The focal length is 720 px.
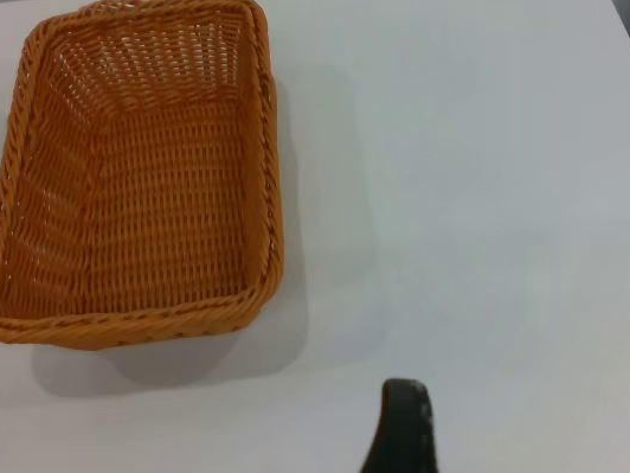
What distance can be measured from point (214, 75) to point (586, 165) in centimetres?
32.5

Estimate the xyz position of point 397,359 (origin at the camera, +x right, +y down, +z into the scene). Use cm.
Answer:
(5.7, 8.6, 49.9)

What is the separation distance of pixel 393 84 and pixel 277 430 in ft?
1.064

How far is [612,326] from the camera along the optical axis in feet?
1.633

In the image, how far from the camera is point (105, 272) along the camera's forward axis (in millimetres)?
556

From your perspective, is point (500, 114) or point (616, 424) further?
point (500, 114)

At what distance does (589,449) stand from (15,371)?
39.3cm

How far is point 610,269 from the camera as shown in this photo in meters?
0.522

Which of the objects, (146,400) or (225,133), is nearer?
(146,400)

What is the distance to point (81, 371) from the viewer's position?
51.7 cm

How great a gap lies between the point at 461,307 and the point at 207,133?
267 mm

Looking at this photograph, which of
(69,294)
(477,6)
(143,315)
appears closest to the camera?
(143,315)

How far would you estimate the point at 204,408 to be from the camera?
494mm

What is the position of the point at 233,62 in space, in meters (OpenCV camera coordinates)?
(-0.071, -0.152, 0.631)

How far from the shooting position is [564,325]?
0.502 meters

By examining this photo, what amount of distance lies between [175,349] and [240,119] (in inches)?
8.59

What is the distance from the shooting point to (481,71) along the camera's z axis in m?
0.641

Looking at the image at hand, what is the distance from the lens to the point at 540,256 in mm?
533

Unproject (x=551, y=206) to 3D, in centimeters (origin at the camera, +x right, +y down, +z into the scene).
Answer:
(18.3, -2.3, 55.6)

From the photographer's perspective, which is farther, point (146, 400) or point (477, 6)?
point (477, 6)

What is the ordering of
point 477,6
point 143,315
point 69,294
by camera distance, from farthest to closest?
point 477,6 > point 69,294 > point 143,315

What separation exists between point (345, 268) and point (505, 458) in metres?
0.174

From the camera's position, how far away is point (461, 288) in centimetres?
52.5
